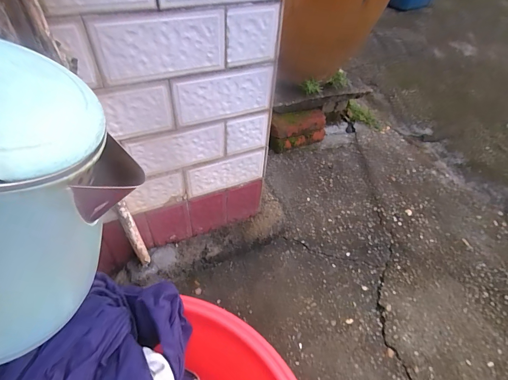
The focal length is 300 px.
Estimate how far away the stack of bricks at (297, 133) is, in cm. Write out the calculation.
Opposite edges: (270, 131), (325, 131)
Actual size ≈ 21.9 cm
Apparent size = 325 - 270 = 55 px
Depth = focal length · actual size / apparent size = 300 · 21.9 / 55 = 119.5 cm
